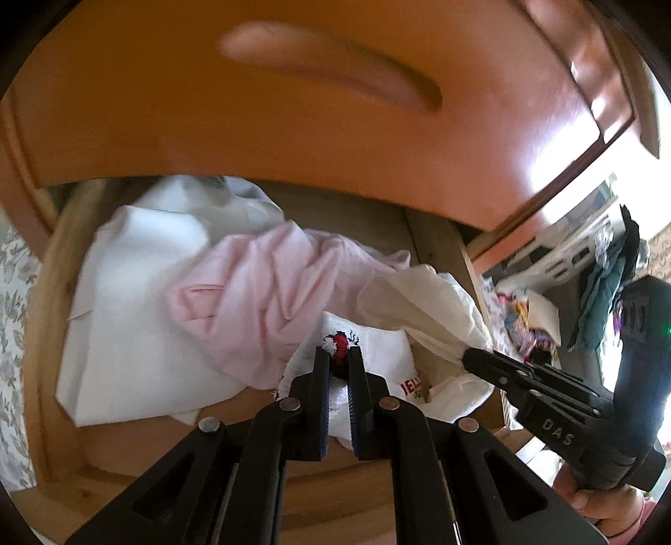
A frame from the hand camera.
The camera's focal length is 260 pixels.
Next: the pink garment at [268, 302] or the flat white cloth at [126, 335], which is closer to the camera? Going with the flat white cloth.
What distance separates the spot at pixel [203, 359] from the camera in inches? I'd estimate 5.5 in.
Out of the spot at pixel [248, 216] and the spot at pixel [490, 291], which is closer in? It looks like the spot at pixel [248, 216] is nearer.
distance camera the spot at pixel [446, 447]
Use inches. It's about 2.6 in away.
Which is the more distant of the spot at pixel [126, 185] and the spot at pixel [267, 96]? Looks like the spot at pixel [126, 185].
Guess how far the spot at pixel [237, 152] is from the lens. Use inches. 4.2 in from the camera.
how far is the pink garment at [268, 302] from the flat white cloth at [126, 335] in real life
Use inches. Around 3.8 in.
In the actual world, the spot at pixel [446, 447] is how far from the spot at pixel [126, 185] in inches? 12.7 in
